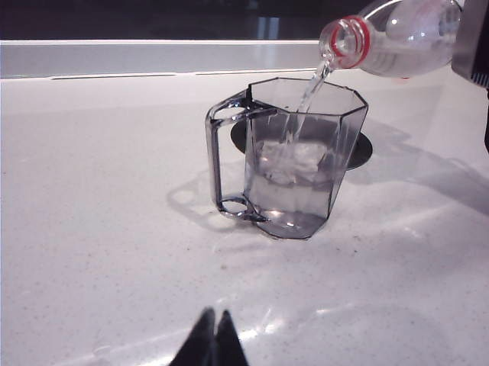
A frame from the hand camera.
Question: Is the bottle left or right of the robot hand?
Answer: right

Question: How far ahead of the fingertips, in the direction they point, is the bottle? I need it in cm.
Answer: 20.6

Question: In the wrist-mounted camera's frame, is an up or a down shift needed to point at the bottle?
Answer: up

